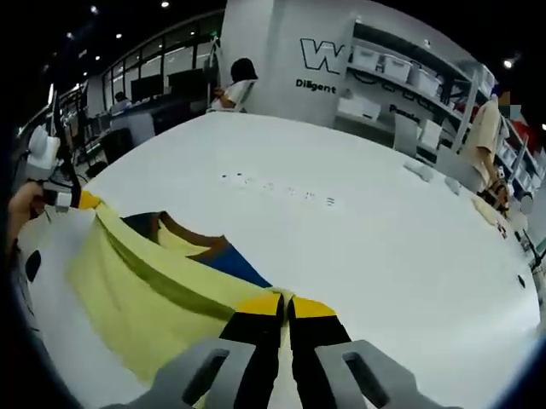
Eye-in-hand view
The camera depth at the point at (x=166, y=173) is 36.8 centimetres.
The real-world distance between the point at (x=243, y=128) and the garment at pixel (x=145, y=299) is approximately 65.7 centimetres.
The extra depth of the long white table at pixel (x=367, y=239) over the point at (x=206, y=286) is 15.2 centimetres.
The estimated depth of the garment at pixel (x=145, y=299) from the camera is 15.7 centimetres.
The point at (x=410, y=164) is at a depth of 61.2 centimetres.
Along the camera's viewing axis, the point at (x=414, y=136) is 133.3 centimetres out.
The estimated depth of the point at (x=243, y=128) from the camera is 64.2 centimetres.
The point at (x=175, y=216) is at a depth of 27.2 centimetres.
